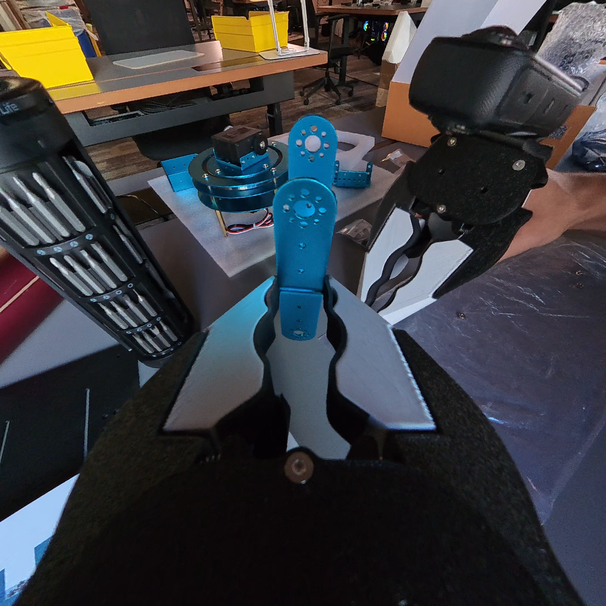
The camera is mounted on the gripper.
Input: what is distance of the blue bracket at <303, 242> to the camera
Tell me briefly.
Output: 11.3 centimetres from the camera.
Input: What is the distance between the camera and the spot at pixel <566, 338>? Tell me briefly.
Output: 22.1 centimetres, roughly.
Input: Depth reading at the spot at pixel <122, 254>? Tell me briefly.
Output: Maybe 14.6 centimetres.
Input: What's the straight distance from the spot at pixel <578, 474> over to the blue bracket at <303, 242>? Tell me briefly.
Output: About 22.8 centimetres, straight-line.
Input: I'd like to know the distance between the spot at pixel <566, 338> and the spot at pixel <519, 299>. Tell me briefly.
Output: Estimated: 4.7 centimetres.
